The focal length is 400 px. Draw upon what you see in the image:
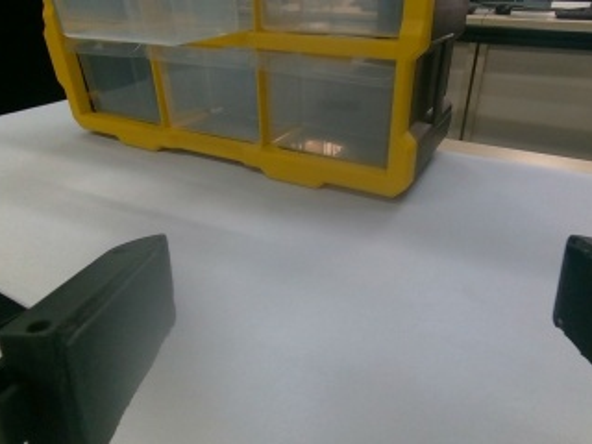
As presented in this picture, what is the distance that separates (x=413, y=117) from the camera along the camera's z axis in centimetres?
29.3

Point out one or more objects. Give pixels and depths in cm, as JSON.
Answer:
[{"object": "cabinet", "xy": [250, 84], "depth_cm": 34.6}]

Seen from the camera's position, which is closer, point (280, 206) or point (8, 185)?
point (280, 206)

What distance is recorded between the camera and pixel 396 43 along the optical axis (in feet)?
0.847

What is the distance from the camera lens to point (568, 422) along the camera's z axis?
0.153m

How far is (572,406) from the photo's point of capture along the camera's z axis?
159 millimetres

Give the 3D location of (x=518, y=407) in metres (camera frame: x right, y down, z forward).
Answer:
(0.093, 0.078, 0.160)

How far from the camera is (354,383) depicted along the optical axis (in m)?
0.176

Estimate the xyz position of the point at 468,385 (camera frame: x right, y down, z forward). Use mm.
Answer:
(76, 72, 170)

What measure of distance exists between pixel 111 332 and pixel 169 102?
1.232 ft

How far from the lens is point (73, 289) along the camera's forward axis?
0.232 ft

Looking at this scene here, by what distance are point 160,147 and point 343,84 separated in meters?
0.214

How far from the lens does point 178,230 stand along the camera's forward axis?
0.291 meters

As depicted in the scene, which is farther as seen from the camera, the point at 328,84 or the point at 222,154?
the point at 222,154

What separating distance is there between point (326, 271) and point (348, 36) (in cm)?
16.7

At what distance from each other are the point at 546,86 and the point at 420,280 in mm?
1309

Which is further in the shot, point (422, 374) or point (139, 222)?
point (139, 222)

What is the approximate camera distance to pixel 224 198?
33.2 centimetres
